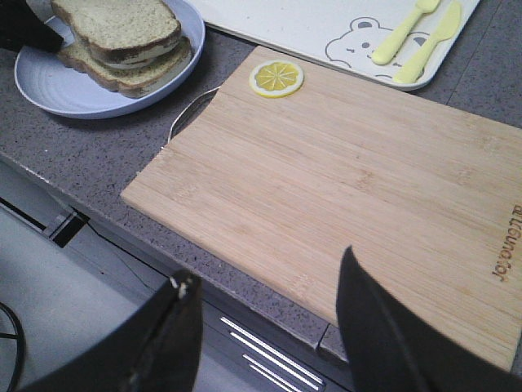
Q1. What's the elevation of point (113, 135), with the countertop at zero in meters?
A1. 0.000 m.

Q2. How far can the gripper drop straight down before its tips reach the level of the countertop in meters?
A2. 0.195 m.

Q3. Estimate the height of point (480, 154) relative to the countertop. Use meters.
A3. 0.017 m.

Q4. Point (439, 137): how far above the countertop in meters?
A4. 0.017 m.

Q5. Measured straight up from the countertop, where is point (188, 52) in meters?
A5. 0.024 m.

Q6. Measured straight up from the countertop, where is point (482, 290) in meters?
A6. 0.016 m.

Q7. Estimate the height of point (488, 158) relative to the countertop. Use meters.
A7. 0.017 m.

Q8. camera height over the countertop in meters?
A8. 0.309 m.

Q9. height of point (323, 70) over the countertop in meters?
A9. 0.016 m.

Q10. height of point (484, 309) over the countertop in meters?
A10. 0.016 m.

